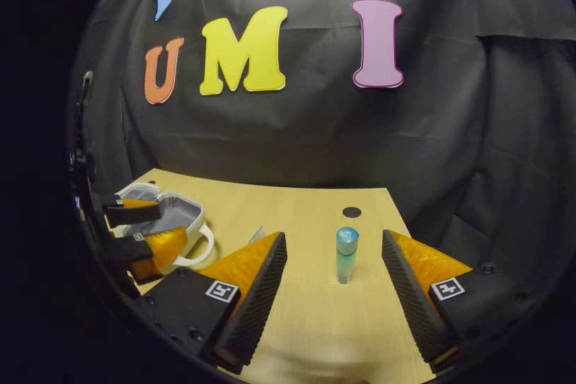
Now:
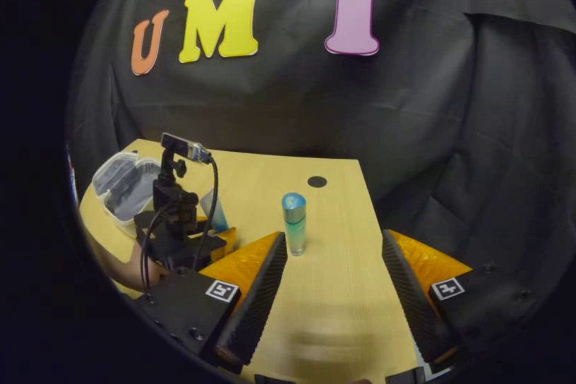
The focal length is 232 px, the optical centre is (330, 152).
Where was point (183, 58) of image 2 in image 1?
[204, 90]
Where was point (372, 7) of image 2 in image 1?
[395, 39]
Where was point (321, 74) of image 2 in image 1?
[349, 107]
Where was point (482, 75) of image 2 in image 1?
[497, 97]
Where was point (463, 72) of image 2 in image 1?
[479, 95]
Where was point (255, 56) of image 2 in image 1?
[283, 90]
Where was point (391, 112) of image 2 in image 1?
[416, 140]
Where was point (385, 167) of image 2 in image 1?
[413, 192]
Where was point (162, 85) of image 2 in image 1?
[181, 116]
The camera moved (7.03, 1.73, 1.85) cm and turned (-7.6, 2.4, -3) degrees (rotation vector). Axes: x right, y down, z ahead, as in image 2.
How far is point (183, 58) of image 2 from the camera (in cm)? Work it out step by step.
In image 1: (204, 90)
Lens distortion: too large to triangulate
Depth by eye ≈ 66.3 cm
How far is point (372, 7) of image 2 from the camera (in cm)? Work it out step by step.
In image 1: (395, 39)
Lens distortion: too large to triangulate
Depth by eye ≈ 58.4 cm
